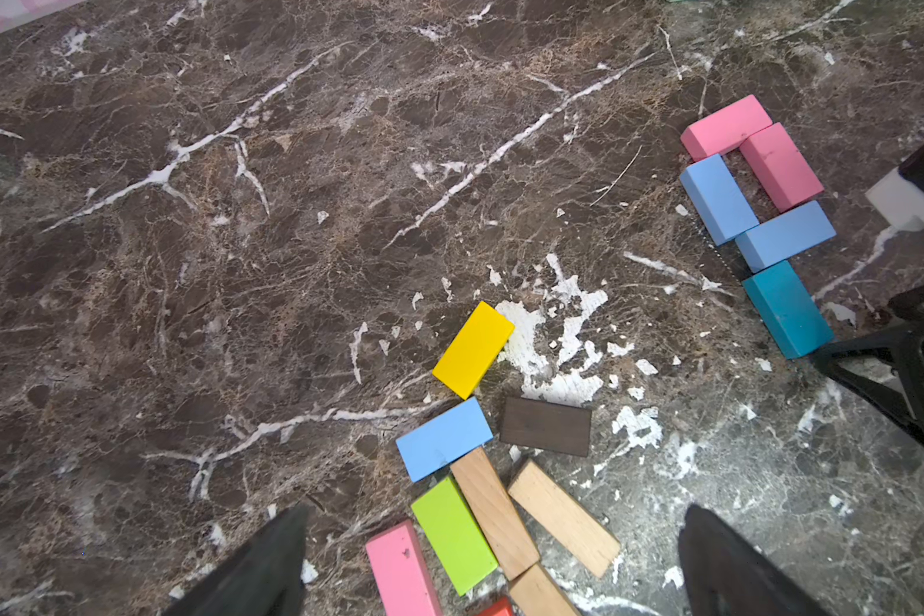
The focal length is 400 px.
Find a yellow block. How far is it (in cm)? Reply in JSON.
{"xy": [474, 351], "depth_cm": 27.7}
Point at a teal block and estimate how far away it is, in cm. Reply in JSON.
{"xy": [787, 309], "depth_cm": 28.0}
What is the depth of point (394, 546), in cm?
25.1
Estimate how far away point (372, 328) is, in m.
0.297
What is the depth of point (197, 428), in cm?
28.5
